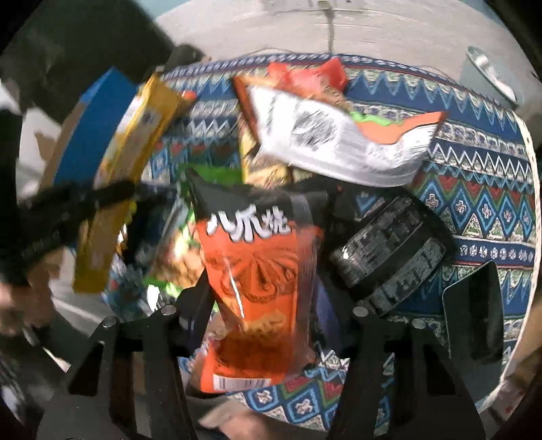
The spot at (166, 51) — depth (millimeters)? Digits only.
670
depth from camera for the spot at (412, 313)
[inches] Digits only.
5.3
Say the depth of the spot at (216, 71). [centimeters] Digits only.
24.9
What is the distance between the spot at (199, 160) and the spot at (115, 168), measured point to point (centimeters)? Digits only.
11.6
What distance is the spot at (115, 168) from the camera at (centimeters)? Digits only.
13.6
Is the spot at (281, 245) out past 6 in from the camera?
No
